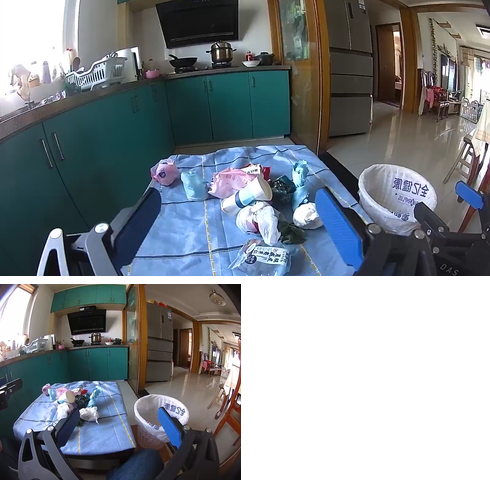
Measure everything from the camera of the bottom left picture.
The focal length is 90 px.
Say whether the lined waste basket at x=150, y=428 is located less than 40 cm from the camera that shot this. yes
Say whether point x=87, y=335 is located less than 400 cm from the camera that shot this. yes
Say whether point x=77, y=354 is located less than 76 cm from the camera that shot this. no
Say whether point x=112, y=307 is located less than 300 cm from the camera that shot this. yes
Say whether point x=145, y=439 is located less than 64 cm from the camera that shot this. yes
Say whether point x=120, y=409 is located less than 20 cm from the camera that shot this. no
